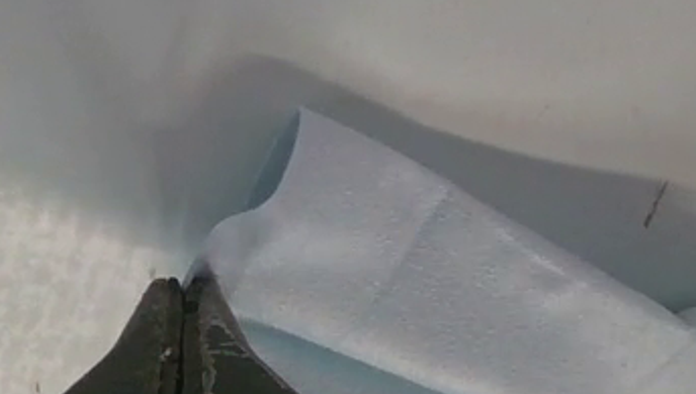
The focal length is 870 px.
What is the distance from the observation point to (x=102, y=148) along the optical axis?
14.2cm

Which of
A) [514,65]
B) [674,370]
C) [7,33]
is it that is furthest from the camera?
[674,370]

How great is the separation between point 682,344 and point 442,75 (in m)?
0.089

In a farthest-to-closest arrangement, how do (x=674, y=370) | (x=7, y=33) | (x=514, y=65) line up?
(x=674, y=370)
(x=514, y=65)
(x=7, y=33)

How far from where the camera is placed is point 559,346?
192 mm

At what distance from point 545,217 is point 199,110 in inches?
2.91

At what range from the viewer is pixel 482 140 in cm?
16.4

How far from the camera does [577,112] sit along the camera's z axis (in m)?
0.167

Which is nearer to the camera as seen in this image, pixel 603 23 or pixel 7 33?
pixel 7 33

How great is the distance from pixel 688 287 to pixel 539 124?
0.061 meters

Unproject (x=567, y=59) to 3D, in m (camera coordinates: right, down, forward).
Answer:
(0.037, -0.024, 0.160)

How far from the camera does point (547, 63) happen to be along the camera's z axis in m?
0.159

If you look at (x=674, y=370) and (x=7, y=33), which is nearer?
(x=7, y=33)

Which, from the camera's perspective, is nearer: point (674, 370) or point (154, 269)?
point (154, 269)

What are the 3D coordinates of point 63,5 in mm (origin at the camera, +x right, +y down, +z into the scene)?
(-43, -29, 127)

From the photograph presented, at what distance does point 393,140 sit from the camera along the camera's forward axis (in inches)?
6.24

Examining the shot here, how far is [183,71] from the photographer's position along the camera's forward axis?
5.47 inches

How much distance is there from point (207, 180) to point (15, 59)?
40 millimetres

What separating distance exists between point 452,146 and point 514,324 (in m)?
0.045

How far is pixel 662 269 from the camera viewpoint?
0.196 meters

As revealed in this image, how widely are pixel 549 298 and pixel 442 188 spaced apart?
38 millimetres

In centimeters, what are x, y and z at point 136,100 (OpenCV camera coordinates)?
(-3.5, -1.6, 13.9)

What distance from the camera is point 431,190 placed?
0.540ft
